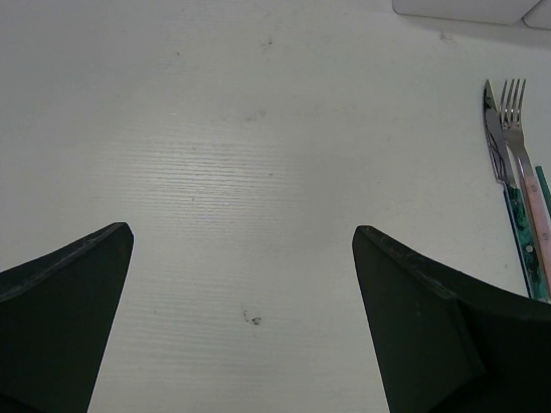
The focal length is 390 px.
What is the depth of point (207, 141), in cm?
37.0
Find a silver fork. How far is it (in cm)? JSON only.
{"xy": [514, 96], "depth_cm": 40.1}
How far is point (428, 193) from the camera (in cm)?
36.7
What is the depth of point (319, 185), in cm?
36.3
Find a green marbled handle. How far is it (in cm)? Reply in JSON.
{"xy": [534, 272], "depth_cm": 34.5}
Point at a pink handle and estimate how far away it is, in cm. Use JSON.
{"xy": [543, 232], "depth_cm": 35.2}
